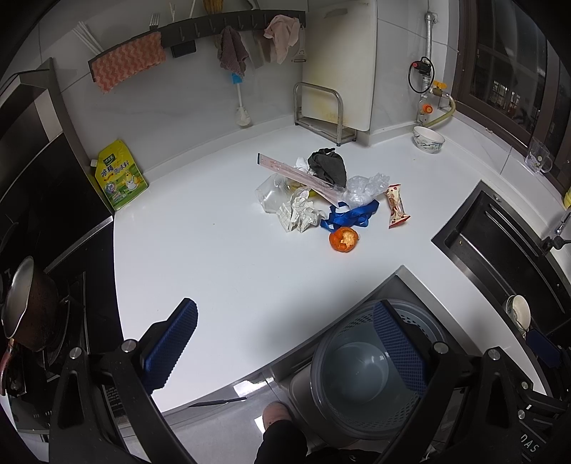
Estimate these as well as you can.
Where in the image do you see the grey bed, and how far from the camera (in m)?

not in view

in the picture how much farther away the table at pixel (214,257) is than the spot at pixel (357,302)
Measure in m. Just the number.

0.067

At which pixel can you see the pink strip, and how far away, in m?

(298,174), 0.401 metres

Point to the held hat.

no held hat in this image

